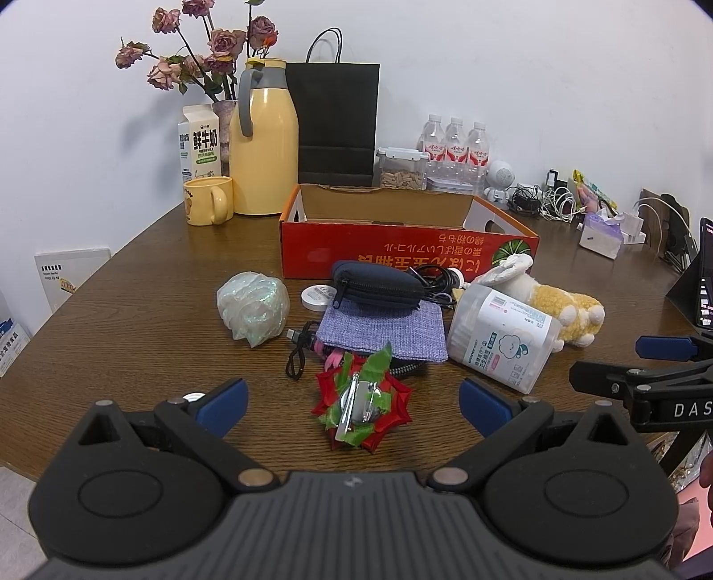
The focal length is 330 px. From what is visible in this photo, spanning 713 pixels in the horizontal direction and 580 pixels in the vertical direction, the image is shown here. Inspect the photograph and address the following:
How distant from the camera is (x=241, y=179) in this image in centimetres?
57.5

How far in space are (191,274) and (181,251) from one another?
0.091 meters

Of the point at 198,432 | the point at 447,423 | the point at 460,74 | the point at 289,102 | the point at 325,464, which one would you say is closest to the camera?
the point at 198,432

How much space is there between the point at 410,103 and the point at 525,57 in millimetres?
396

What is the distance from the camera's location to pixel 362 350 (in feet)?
0.785

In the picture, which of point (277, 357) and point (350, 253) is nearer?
point (277, 357)

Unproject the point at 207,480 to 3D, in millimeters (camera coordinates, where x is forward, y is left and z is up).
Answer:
(55, 29, -36)

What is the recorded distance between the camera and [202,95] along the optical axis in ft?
2.233

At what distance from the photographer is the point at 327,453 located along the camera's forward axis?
0.196 meters

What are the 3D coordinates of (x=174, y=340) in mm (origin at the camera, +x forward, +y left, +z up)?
(280, 169, -39)

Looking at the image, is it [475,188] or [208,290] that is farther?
[475,188]

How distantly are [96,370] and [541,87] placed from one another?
44.85 inches

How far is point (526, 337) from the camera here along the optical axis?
21.9cm

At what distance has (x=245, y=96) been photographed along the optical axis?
465 mm

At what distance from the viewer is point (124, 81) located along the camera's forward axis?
61.3 centimetres

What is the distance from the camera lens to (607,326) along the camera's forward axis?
0.340 m

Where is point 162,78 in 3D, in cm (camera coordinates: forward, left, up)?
(46.2, 37.4, 42.8)

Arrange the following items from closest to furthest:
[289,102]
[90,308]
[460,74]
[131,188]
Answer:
1. [90,308]
2. [289,102]
3. [460,74]
4. [131,188]

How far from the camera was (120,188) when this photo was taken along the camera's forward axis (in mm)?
768

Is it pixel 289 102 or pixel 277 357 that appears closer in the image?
pixel 277 357

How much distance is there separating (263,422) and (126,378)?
0.438 feet

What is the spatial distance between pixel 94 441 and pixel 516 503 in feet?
0.344

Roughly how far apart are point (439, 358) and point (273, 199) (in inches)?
19.12
